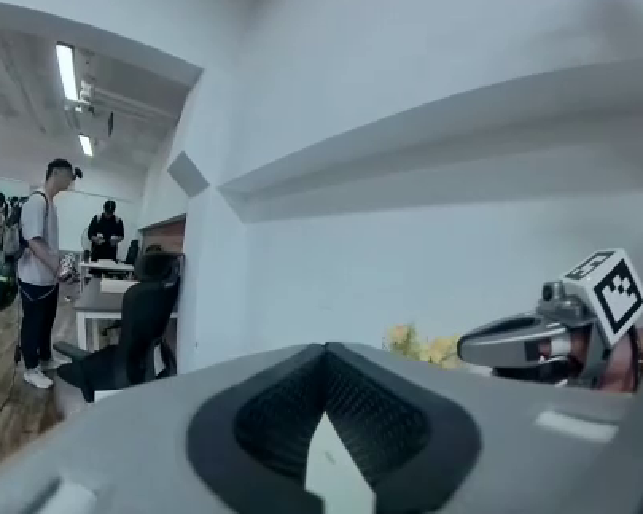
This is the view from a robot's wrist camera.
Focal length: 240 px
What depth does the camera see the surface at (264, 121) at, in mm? 756 mm
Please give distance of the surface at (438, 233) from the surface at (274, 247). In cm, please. 61.6 cm
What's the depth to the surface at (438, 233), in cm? 49.2 cm
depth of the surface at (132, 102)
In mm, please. 2059 mm
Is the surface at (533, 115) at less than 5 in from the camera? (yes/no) No
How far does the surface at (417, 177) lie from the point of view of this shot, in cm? 52.9 cm
